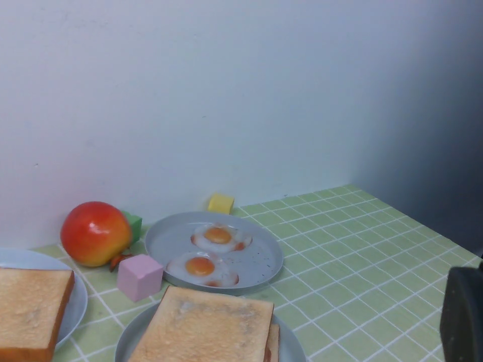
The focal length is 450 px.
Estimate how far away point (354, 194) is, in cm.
107.9
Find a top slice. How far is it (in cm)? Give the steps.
Location: (209, 326)
Edges: (149, 324), (269, 324)
Apparent span = 269 − 149 = 120 px
Physical span ≈ 11.8 cm
Depth = focal length × physical span / apparent span = 450 × 11.8 / 120 = 44.2 cm
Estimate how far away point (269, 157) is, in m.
0.81
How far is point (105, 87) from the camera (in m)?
0.56
